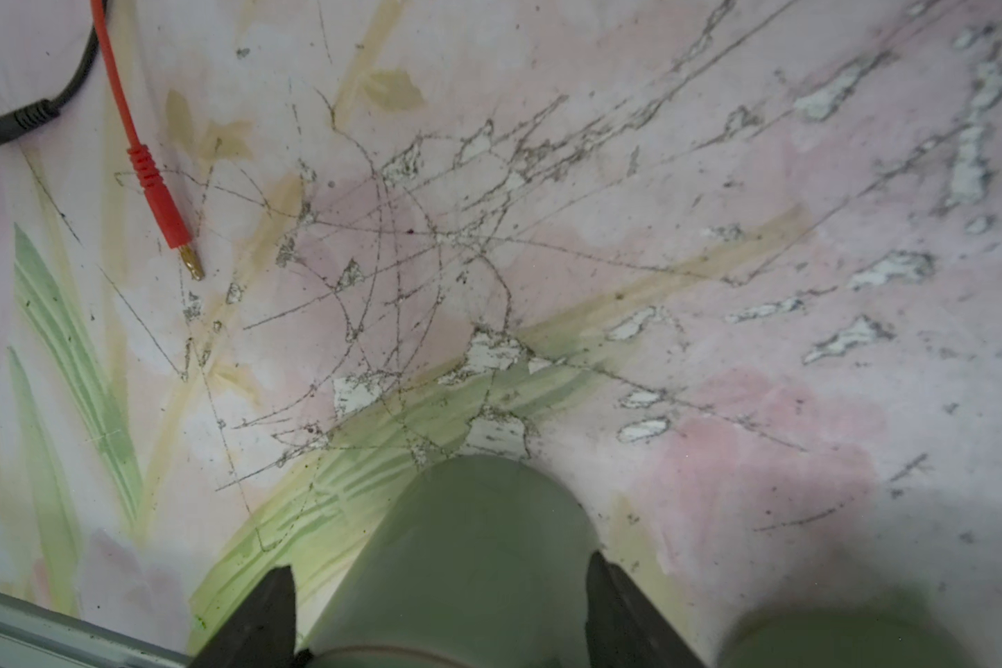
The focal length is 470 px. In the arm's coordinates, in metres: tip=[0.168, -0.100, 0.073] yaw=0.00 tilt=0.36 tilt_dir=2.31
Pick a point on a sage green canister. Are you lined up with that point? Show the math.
Sage green canister: at (418, 655)
Going straight down, the gripper lands at: (444, 594)
Error right in the image ≈ -0.001 m
Error up in the image ≈ -0.001 m
Image right, in the arm's axes = (cos(yaw), sin(yaw)) = (cos(0.00), sin(0.00)) = (1.000, 0.000)
Image up, in the arm's axes = (-sin(yaw), cos(yaw)) = (0.000, 1.000)
Move = error right × image right + error up × image up = -0.001 × (1.000, 0.000) + (-0.001) × (0.000, 1.000) = (-0.001, -0.001) m
Goal = tip + move = (0.168, -0.100) + (-0.001, -0.001) = (0.167, -0.101) m
Distance to move = √((-0.001)² + (-0.001)²) = 0.001 m
Lined up (within 0.02 m)? 0.001 < 0.02, so yes
